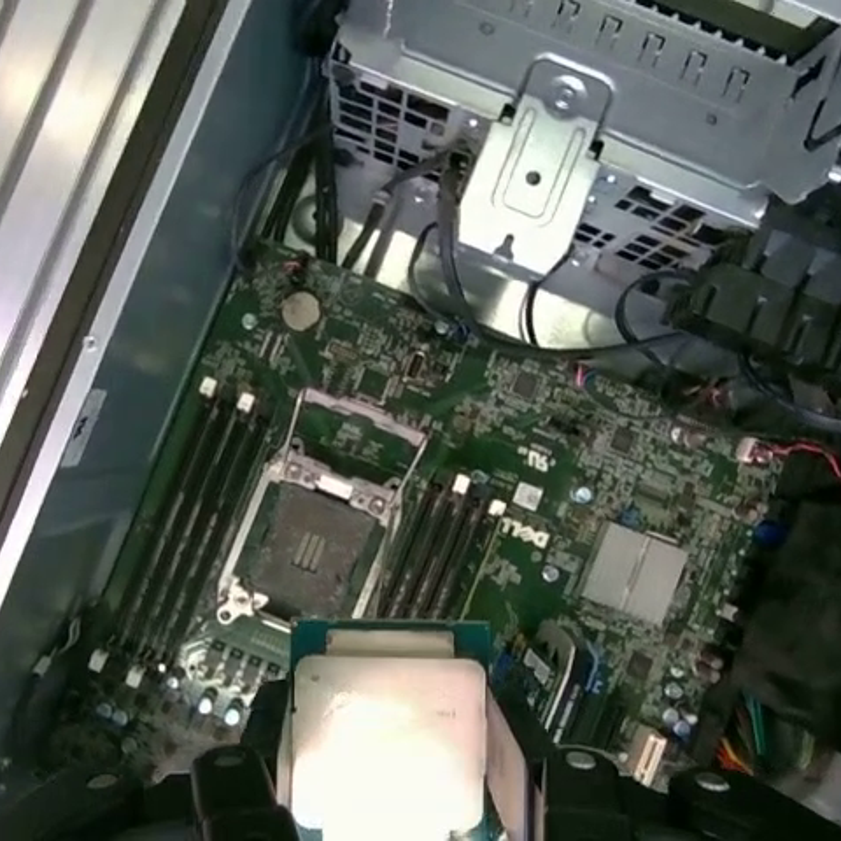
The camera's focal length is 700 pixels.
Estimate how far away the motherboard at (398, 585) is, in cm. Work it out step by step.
Real span ≈ 30.9 cm
Endpoints: (148, 488), (700, 703)
Span in pixels = √((700 − 148)² + (703 − 488)²) = 592 px
Depth = focal length × real span ÷ span in pixels = 700 × 30.9 ÷ 592 = 36.5 cm
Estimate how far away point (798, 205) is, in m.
0.284
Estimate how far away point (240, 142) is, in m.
0.297
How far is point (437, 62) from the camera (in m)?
0.286
